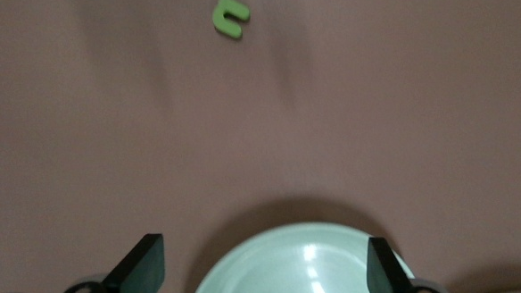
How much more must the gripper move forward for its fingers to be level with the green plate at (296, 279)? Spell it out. one hundred twenty-eight millimetres
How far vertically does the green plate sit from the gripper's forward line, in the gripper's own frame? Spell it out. down by eighty-five millimetres
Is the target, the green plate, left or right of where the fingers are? right
